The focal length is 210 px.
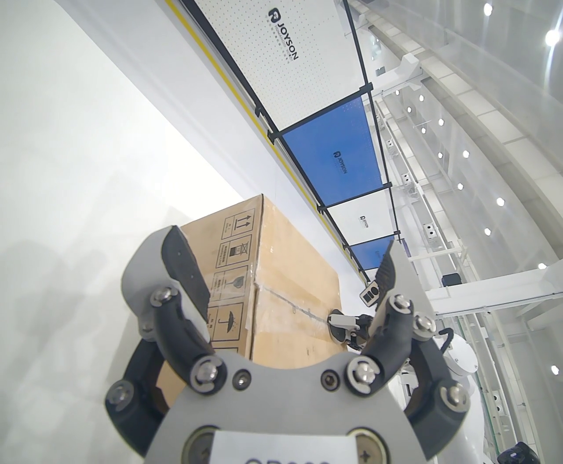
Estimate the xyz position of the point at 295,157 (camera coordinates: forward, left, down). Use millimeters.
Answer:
(2781, -135, -996)

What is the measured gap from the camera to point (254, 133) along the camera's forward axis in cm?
215.9

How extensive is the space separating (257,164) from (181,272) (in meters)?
2.09

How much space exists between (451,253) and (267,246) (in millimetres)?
7560

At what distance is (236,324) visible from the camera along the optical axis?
0.19 meters

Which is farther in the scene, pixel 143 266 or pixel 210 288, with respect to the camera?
pixel 210 288

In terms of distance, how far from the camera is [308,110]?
231.6cm

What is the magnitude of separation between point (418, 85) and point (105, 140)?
7800mm

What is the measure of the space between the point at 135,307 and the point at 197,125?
5.354ft

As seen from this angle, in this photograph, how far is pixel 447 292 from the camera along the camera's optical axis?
5425 mm

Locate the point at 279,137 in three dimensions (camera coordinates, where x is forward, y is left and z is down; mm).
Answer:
(2538, 75, -1159)

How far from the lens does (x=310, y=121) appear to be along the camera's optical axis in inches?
94.76

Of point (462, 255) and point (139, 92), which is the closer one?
point (139, 92)

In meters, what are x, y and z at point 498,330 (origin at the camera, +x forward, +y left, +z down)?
(5.842, -6.470, 2.979)

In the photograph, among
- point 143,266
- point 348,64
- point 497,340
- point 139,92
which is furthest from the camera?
point 497,340

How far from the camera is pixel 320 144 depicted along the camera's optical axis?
2648 mm

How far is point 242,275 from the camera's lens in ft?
0.70

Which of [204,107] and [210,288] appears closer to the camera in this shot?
[210,288]

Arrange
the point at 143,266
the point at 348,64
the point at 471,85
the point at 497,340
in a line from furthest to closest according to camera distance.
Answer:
the point at 497,340
the point at 471,85
the point at 348,64
the point at 143,266

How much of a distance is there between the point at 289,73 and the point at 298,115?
42.6 centimetres

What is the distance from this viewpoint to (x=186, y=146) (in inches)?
15.68

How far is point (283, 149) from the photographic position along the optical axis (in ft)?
8.94

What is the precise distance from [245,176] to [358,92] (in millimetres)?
1551
